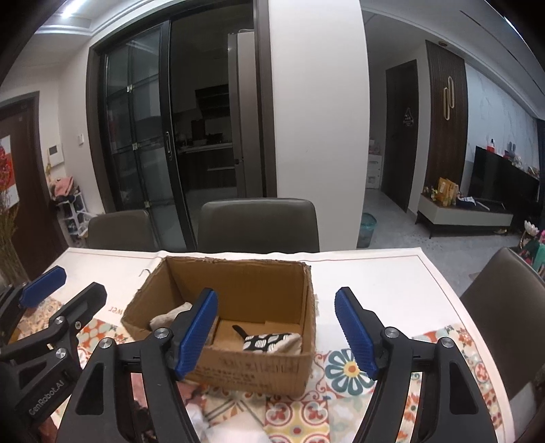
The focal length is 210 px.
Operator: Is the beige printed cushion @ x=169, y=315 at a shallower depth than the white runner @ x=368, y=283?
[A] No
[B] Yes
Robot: [B]
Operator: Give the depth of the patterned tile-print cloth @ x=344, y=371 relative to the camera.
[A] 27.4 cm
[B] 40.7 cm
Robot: [A]
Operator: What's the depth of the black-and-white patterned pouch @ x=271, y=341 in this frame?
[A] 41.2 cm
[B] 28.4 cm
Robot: [B]
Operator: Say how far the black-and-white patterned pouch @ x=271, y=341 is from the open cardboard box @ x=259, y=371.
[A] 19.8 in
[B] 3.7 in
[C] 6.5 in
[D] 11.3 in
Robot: [B]
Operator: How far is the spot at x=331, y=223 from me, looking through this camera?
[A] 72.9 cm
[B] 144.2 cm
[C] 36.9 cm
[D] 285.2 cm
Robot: [B]
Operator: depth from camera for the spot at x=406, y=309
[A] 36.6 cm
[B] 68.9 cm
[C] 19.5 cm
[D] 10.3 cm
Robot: [A]
